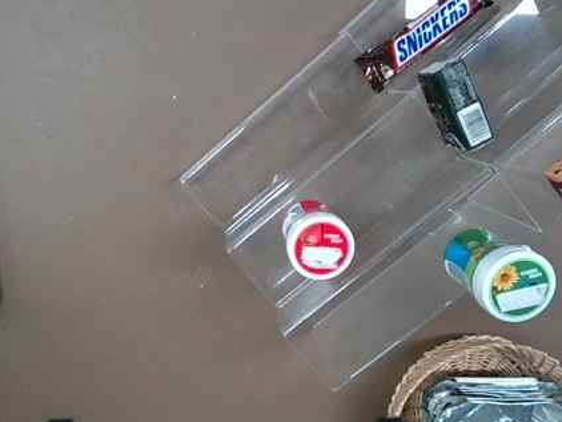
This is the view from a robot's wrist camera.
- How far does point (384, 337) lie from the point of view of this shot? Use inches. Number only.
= 21.5
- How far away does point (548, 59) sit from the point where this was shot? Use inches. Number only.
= 22.4
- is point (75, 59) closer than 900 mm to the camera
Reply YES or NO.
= YES
